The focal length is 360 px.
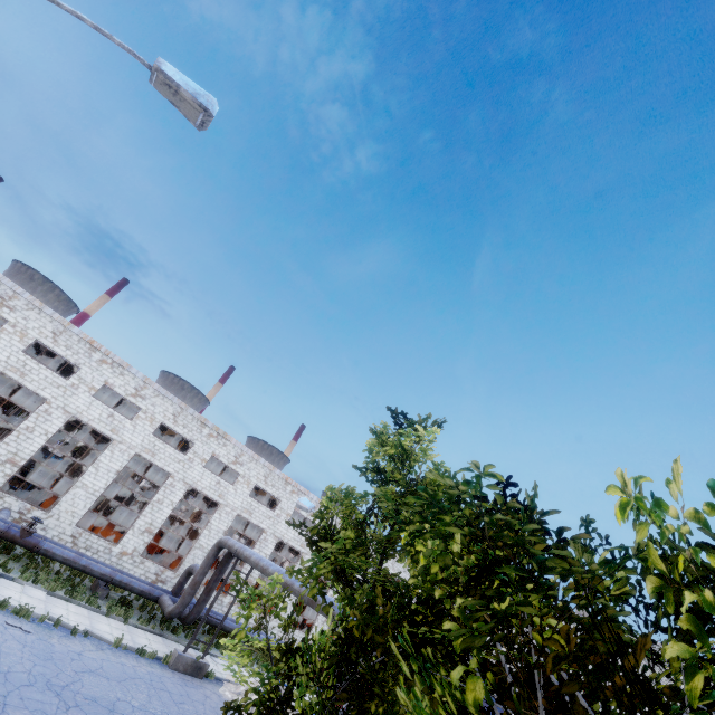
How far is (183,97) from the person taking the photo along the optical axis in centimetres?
500

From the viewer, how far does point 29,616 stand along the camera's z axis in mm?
13211

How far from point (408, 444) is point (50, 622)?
54.5ft

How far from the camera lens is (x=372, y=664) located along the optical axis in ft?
18.3

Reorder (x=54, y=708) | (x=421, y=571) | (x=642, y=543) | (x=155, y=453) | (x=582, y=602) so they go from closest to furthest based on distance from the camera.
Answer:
(x=642, y=543), (x=582, y=602), (x=421, y=571), (x=54, y=708), (x=155, y=453)

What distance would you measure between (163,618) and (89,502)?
8.52 m

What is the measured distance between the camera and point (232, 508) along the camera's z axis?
28.2 metres

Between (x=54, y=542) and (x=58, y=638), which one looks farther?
(x=54, y=542)

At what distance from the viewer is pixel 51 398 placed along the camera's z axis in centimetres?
2231

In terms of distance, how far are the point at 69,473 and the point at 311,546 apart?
4058 cm

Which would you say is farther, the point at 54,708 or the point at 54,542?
the point at 54,542

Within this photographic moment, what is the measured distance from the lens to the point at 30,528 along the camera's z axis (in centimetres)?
1781

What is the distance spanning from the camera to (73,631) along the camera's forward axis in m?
13.9

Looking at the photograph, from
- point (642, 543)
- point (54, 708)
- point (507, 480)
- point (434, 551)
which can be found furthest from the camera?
point (54, 708)

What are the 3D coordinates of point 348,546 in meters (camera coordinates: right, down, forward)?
(-0.18, 3.65, 6.89)

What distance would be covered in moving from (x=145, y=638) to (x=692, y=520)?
23443mm

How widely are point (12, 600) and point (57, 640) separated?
289 centimetres

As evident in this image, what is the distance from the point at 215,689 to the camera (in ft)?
53.1

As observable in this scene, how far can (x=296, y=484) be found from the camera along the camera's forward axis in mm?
31812

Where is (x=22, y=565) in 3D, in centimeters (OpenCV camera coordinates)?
(-1595, 994, 1705)

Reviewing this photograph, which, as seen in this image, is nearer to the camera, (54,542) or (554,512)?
(554,512)

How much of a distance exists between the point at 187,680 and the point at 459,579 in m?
18.9

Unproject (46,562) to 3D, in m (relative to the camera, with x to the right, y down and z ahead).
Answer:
(-16.94, 11.16, 19.47)
